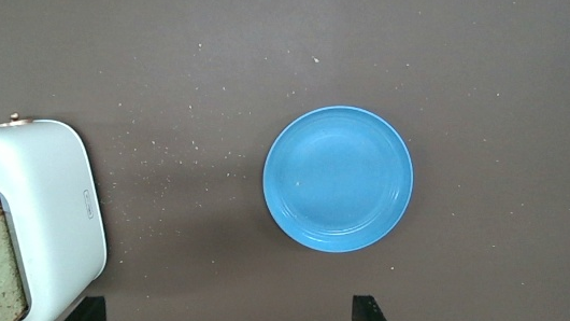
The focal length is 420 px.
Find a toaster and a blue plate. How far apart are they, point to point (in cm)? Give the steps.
Toaster: pixel (28, 166), depth ≈ 42.5 cm
Blue plate: pixel (338, 173), depth ≈ 56.6 cm
Offset across the image ≈ 34.5 cm
Depth offset = 56.6 - 42.5 = 14.1 cm
Straight-line distance = √(offset across the image² + depth offset²) = √(34.5² + 14.1²) = 37.3 cm
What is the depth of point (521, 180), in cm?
57.2
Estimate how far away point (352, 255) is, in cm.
58.8
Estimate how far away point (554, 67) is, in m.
0.551
